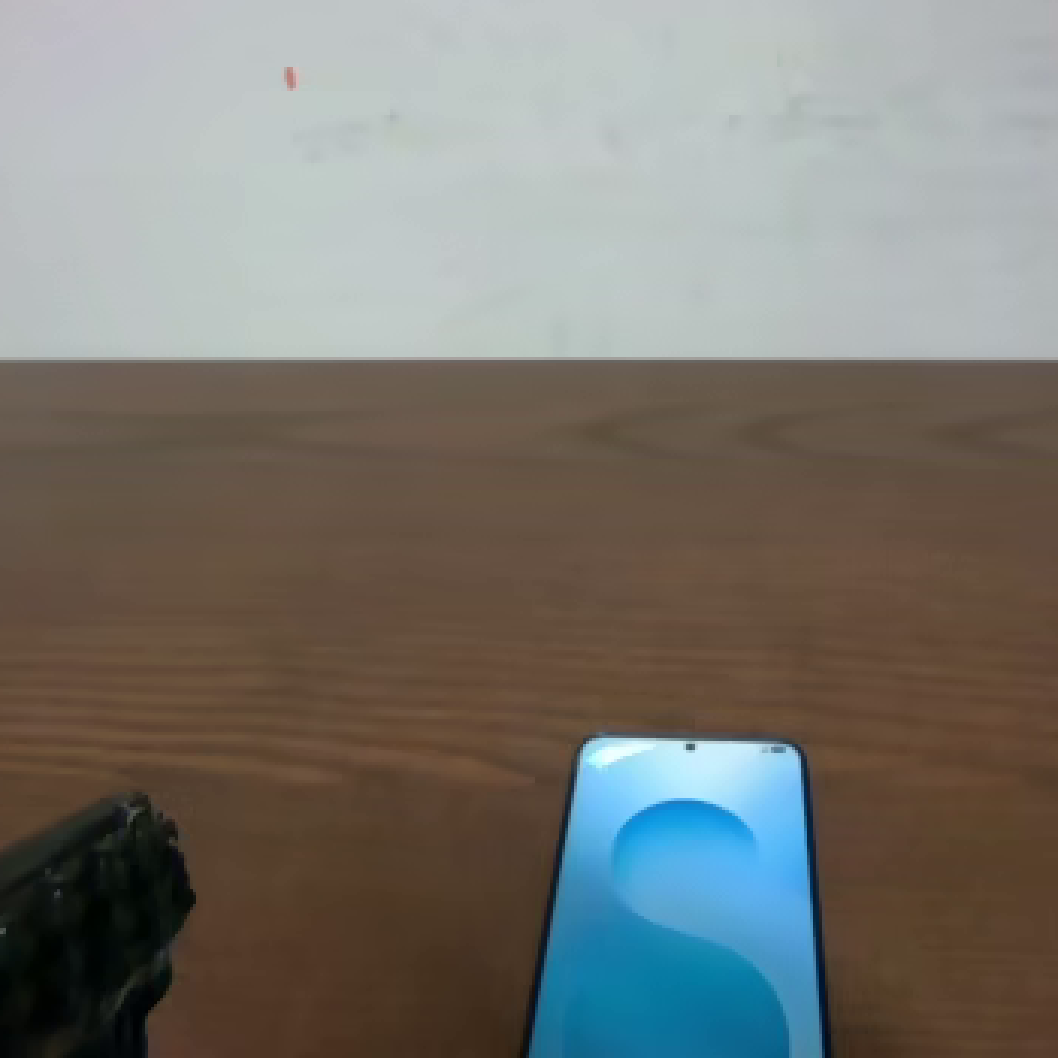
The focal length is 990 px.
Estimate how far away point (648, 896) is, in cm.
27.2
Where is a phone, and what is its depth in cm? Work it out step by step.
Position in the image: (681, 962)
Edge pixels: (551, 896), (817, 896)
Size in the image = 817 - 551 = 266 px
Real size ~ 7.4 cm
Distance from the camera = focal length * real size / size in the image = 990 * 7.4 / 266 = 27.5 cm
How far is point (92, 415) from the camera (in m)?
0.56
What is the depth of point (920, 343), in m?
0.61
